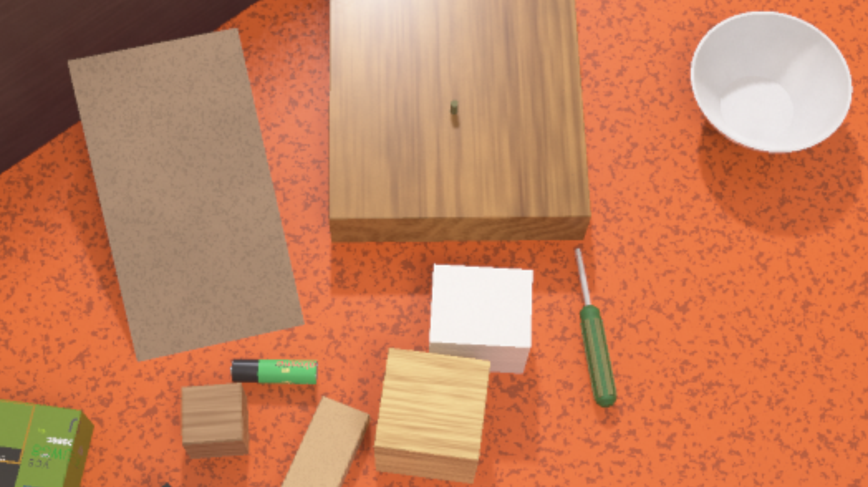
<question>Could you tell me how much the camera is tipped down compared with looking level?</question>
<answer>66 deg</answer>
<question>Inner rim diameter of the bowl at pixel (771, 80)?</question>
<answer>9.8cm</answer>
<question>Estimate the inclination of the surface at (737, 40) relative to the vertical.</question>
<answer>36 deg</answer>
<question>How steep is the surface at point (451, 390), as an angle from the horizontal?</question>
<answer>0 deg</answer>
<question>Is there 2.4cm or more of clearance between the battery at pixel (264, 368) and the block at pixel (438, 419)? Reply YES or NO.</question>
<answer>YES</answer>
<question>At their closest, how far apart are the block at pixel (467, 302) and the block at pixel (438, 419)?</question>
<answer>1.0cm</answer>
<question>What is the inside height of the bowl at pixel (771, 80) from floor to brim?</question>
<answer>3.4cm</answer>
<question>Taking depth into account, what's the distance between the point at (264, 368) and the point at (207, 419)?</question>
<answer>5.1cm</answer>
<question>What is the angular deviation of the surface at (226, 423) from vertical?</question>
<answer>90 deg</answer>
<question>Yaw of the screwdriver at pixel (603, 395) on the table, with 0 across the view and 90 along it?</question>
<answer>82 deg</answer>
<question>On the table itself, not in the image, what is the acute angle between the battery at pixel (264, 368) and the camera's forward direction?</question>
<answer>88 deg</answer>
